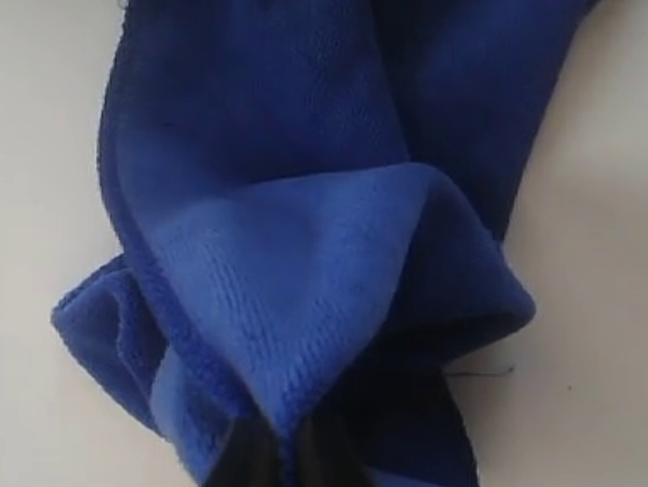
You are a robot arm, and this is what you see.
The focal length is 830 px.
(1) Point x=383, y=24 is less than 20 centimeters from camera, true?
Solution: nope
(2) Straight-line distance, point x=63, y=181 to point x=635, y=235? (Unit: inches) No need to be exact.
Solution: 8 inches
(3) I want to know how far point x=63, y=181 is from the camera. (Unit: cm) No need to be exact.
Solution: 29 centimeters
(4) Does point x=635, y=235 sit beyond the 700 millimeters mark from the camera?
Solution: nope
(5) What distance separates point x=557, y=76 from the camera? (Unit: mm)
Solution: 273 millimeters
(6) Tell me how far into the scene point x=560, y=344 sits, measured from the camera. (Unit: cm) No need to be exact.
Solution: 28 centimeters
